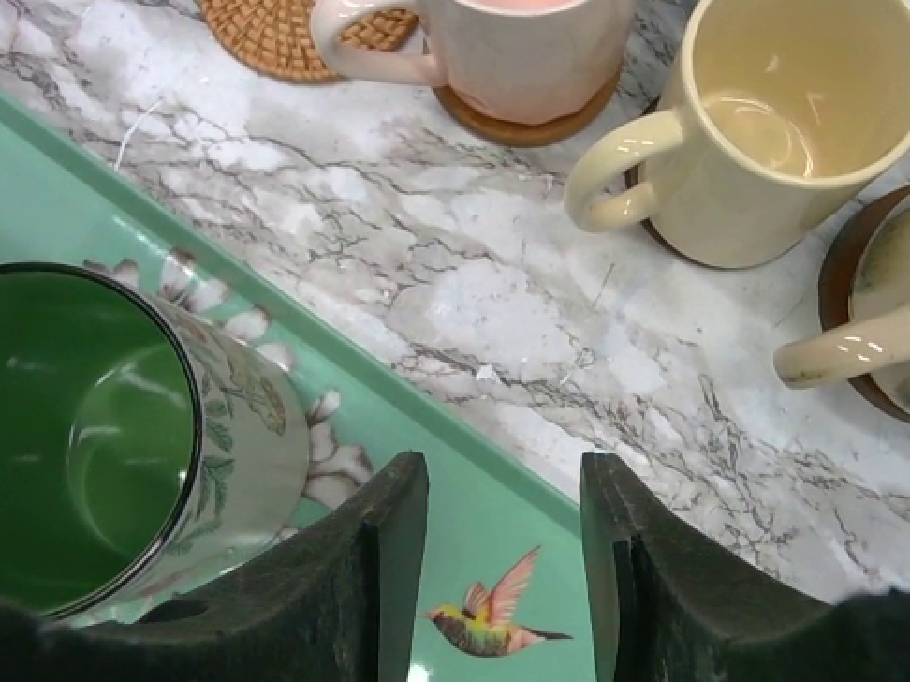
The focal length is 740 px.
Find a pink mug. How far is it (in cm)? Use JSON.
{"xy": [523, 60], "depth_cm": 26.5}
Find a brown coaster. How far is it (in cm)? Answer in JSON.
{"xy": [843, 257], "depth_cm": 31.9}
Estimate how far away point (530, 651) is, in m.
0.302
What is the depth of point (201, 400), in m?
0.201
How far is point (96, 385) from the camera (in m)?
0.296
